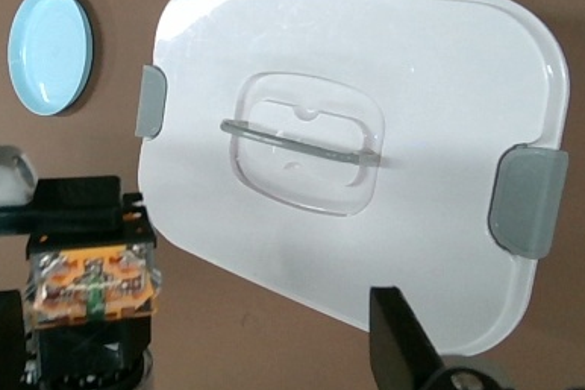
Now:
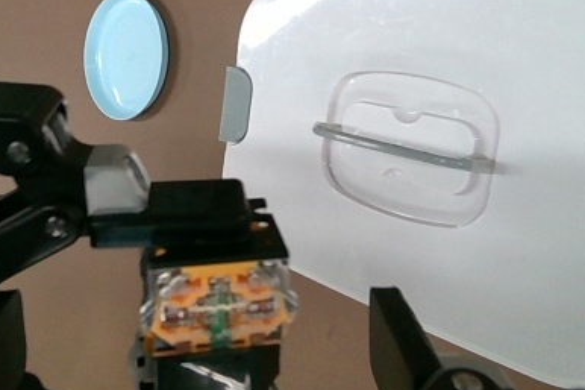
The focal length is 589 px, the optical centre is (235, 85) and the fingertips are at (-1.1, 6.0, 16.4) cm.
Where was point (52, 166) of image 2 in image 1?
out of view
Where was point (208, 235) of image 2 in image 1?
[85, 224]
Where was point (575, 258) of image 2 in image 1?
[444, 241]
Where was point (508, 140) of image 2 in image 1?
[392, 136]
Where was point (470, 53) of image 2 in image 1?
[361, 57]
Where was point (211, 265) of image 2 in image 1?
[86, 249]
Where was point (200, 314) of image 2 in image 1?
[77, 292]
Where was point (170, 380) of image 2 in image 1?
[51, 349]
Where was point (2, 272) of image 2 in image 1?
out of view
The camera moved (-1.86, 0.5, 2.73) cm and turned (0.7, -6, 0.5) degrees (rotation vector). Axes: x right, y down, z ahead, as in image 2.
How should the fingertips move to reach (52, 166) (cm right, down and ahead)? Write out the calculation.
Match in image 1: out of view, so can't triangulate
Depth: about 14.9 cm
Right of the camera = (x - centre x) * depth / focal length = (52 - 235) * 14.9 / 589 = -4.6 cm
Down from the camera = (y - centre y) * depth / focal length = (166 - 85) * 14.9 / 589 = 2.0 cm
Offset = (right, down, depth) - fingertips = (-4.6, 2.0, 14.9) - (-1.1, 6.0, 16.4) = (-3.5, -4.0, -1.5) cm
Between the fingers? no
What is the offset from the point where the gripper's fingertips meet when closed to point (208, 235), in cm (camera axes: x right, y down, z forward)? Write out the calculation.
Match in image 1: (85, 224)
Lens distortion: small
Corrected for the turn = (85, 224) rotated by (-0.7, 6, -0.5) degrees = (150, 230)
Disparity in x = 150 - 208 = -58 px
Pixels from centre = 150 - 235 = -85 px
Depth = (focal length * move right - pixels from centre * move ahead) / disparity = (589 * (-1.86) - (-85) * 2.73) / (-58) = (-1095.54 - (-232.05)) / (-58) = -863.49 / (-58) = 14.9 cm
Right of the camera = (x - centre x) * depth / focal length = (208 - 235) * 14.9 / 589 = -0.7 cm
Down from the camera = (y - centre y) * depth / focal length = (235 - 85) * 14.9 / 589 = 3.8 cm
Offset = (right, down, depth) - fingertips = (-0.7, 3.8, 14.9) - (-1.1, 6.0, 16.4) = (0.4, -2.2, -1.5) cm
Between the fingers? no
